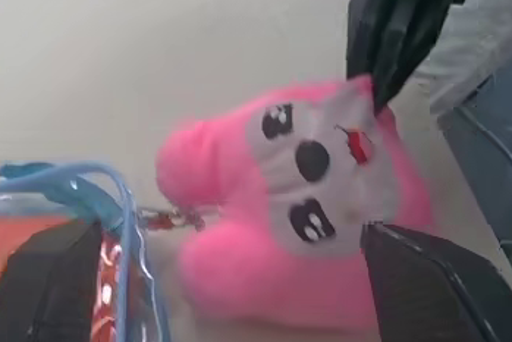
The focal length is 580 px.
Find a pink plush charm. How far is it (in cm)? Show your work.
Pixel: (298, 168)
Opposite edges: (187, 241), (421, 184)
Apparent size = √((421 - 187)² + (241 - 184)²) = 241 px
True size ≈ 8.8 cm
Depth = focal length × true size / apparent size = 580 × 8.8 / 241 = 21.2 cm
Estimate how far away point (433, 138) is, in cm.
30.1
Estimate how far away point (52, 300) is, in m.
0.072
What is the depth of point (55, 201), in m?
0.254
